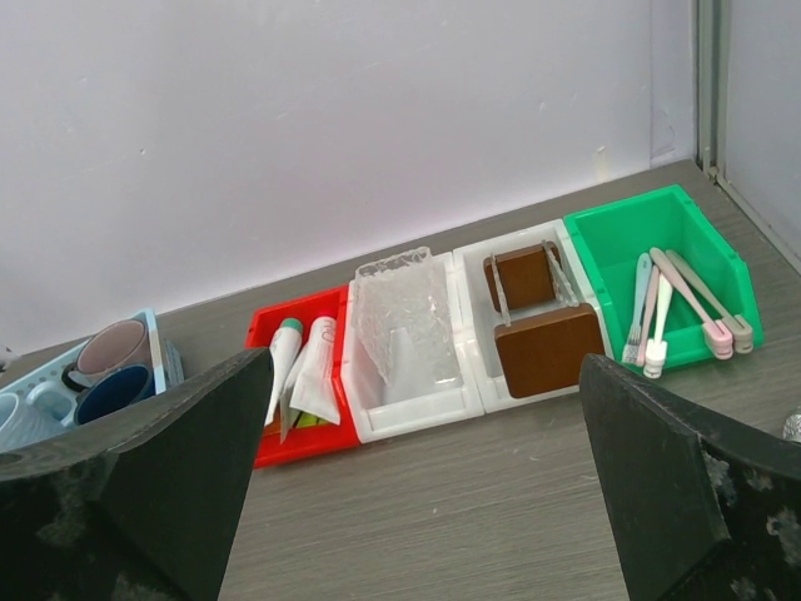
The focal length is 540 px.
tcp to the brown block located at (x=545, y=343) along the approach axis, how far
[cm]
15.4cm
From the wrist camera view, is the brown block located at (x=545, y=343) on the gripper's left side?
no
